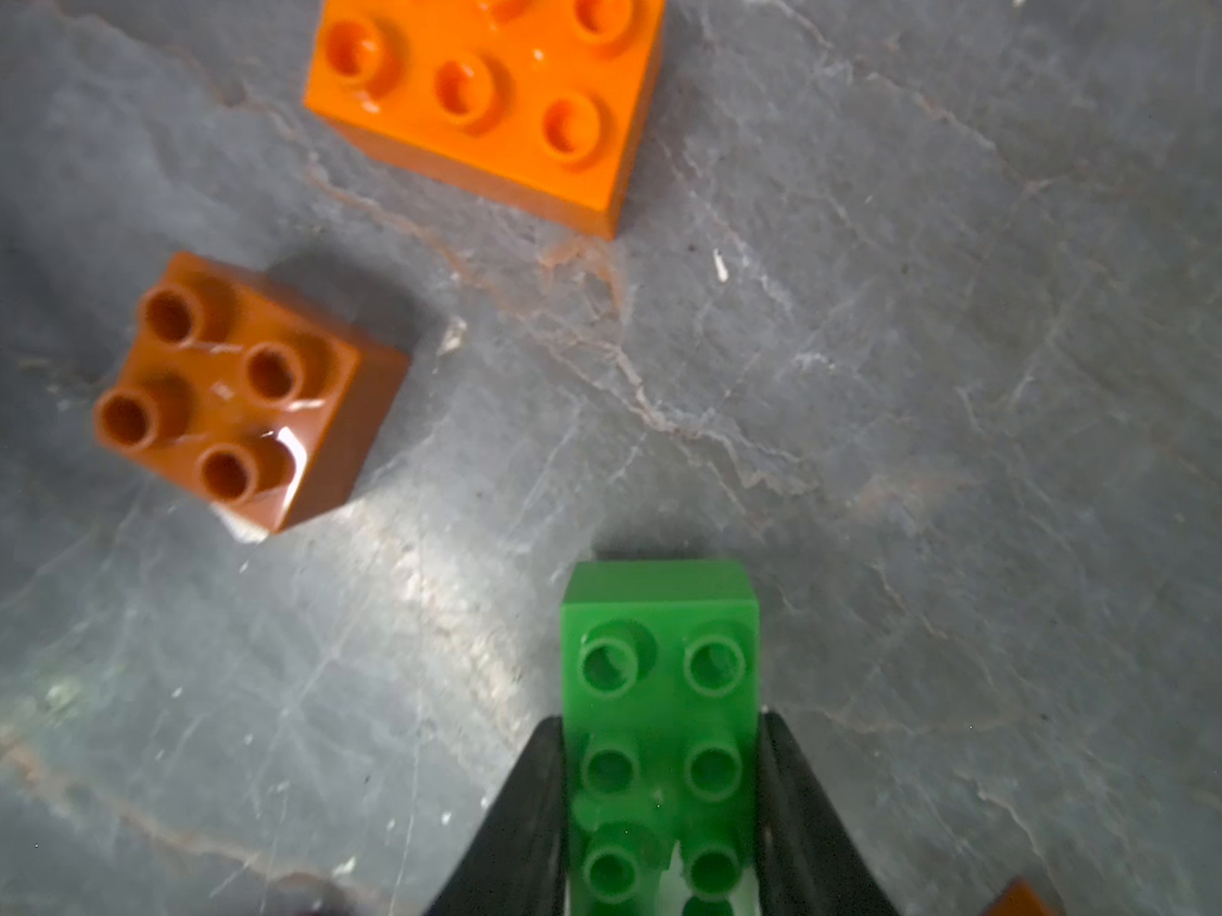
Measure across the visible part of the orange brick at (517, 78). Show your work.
Physical size ≈ 4.8 cm
Opposite edges: (320, 26), (645, 113)
Apparent size = √((645 − 320)² + (113 − 26)²) = 336 px
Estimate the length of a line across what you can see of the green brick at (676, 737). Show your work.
Physical size ≈ 2.9 cm
Opposite edges: (566, 739), (756, 737)
Apparent size = √((756 − 566)² + (739 − 737)²) = 190 px
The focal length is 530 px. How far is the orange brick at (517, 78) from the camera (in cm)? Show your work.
Depth = focal length × physical size / apparent size = 530 × 4.8 / 336 = 7.6 cm
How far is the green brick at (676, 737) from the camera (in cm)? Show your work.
Depth = focal length × physical size / apparent size = 530 × 2.9 / 190 = 8.1 cm
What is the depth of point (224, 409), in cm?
8.4
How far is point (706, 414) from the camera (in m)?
0.105
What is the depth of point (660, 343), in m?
0.104
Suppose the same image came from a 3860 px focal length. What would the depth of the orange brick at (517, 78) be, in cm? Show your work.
Depth = focal length × physical size / apparent size = 3860 × 4.8 / 336 = 55.1 cm
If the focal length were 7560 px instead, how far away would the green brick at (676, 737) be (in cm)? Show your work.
Depth = focal length × physical size / apparent size = 7560 × 2.9 / 190 = 115.4 cm
